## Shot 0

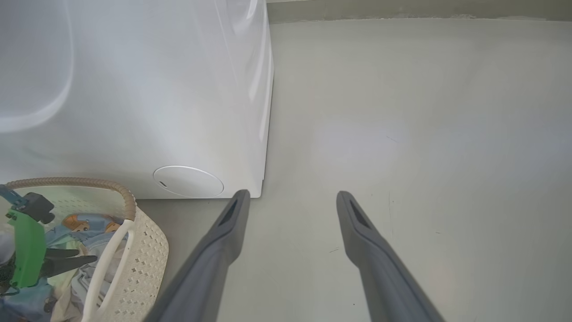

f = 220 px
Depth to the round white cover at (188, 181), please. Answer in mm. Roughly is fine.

around 338 mm

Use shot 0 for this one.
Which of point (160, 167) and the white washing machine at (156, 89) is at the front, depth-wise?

the white washing machine at (156, 89)

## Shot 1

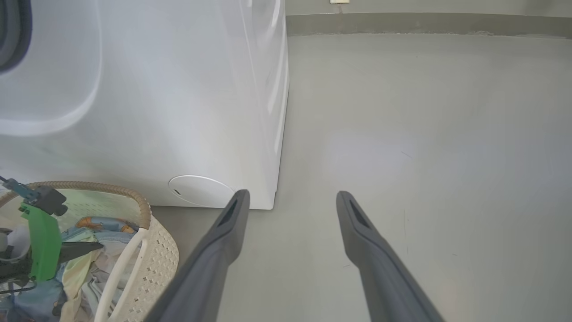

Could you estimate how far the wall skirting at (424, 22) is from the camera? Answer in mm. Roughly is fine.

around 722 mm

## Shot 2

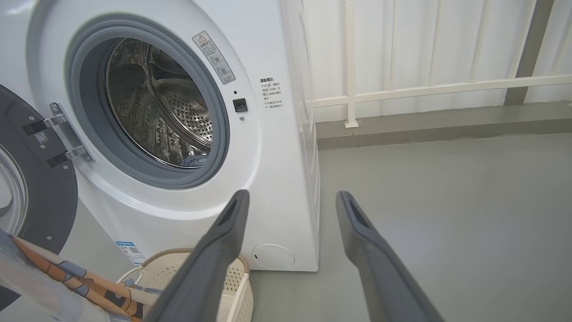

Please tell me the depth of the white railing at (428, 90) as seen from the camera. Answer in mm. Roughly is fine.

around 1051 mm

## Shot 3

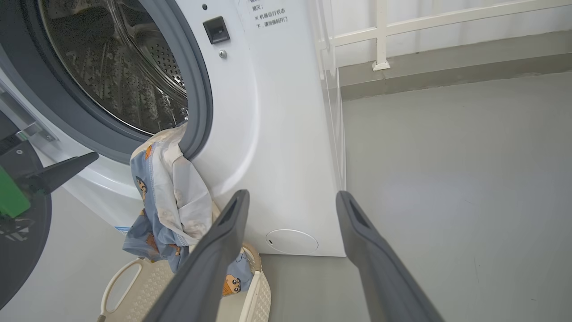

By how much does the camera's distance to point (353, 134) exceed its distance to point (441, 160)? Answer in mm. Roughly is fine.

around 193 mm

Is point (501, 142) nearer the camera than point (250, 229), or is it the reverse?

point (250, 229)

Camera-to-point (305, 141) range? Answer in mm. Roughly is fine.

around 264 mm

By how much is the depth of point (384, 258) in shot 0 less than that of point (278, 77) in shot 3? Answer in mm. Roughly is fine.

149 mm

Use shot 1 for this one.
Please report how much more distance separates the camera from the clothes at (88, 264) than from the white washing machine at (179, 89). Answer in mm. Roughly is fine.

around 143 mm

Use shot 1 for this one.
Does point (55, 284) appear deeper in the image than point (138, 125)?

yep

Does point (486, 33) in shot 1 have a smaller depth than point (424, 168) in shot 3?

nope

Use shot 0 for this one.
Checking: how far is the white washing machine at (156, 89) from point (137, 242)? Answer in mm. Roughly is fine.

around 188 mm

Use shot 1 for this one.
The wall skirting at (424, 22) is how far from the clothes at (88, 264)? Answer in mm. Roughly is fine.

around 1080 mm

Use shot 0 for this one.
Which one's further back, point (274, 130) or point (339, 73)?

point (339, 73)

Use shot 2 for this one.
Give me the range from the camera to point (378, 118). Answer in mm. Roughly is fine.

around 1189 mm

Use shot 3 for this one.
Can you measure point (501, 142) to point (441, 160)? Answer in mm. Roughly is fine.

around 168 mm

